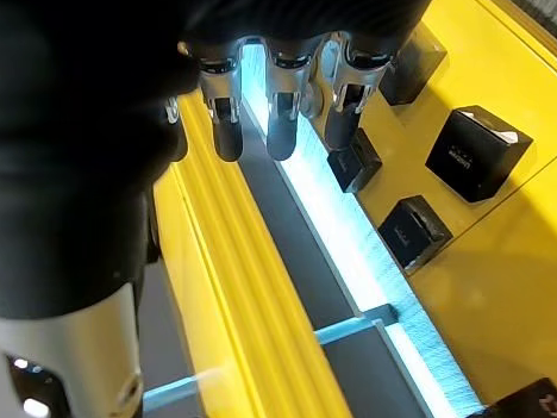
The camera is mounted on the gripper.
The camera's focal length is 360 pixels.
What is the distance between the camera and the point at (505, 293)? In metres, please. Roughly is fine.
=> It's about 0.55 metres away.
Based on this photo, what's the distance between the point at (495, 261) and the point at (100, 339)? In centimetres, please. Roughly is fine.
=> ~61 centimetres
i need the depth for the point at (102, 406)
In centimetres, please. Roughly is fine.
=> It's 9 centimetres away.
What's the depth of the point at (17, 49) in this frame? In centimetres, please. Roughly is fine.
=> Approximately 4 centimetres.
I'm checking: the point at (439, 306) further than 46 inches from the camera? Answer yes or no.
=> No
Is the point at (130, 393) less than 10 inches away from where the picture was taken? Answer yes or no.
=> Yes
